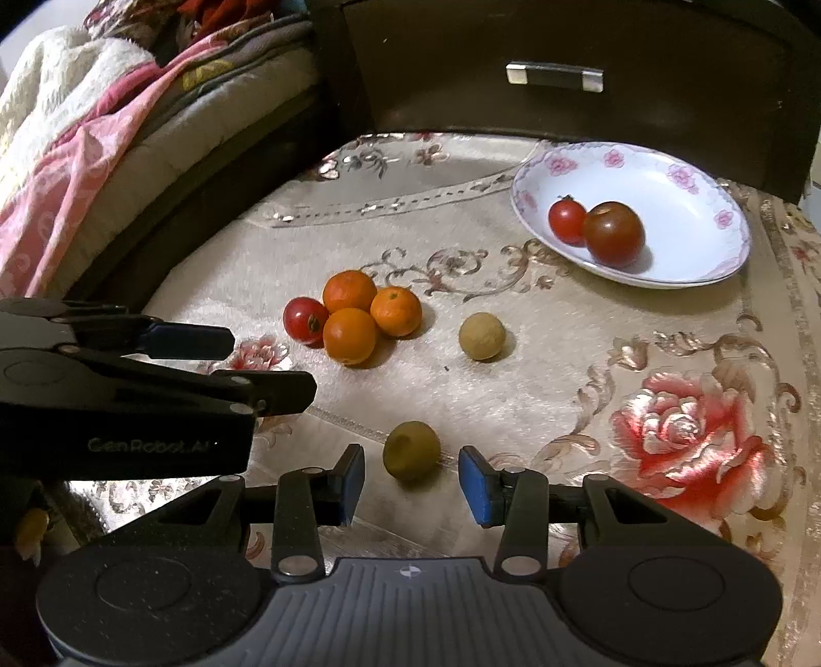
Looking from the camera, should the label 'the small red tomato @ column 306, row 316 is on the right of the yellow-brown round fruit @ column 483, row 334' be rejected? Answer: Yes
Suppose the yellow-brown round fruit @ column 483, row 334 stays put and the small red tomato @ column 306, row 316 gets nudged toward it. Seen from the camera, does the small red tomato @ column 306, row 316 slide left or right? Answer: Right
